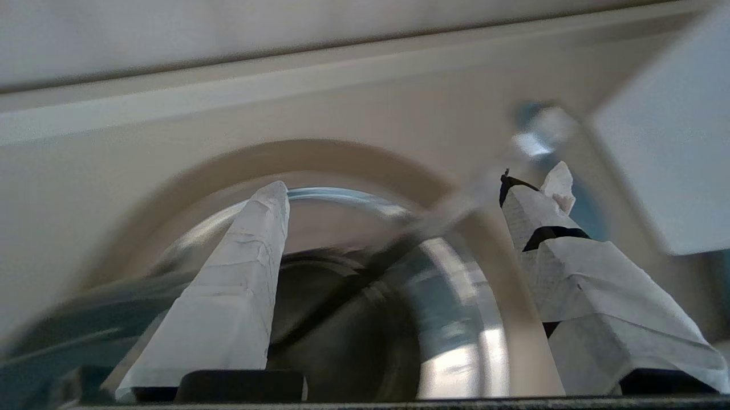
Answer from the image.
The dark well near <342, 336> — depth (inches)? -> I'd say 9.4 in.
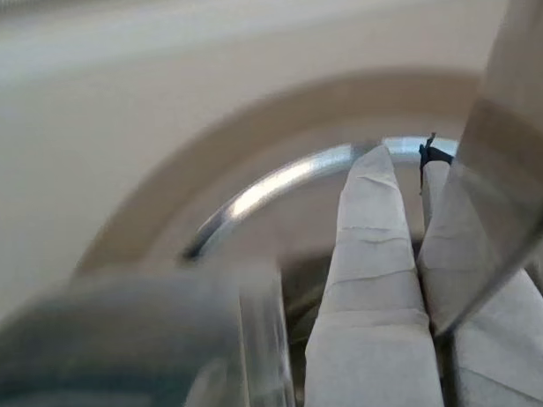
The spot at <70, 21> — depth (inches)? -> I'd say 11.2 in.
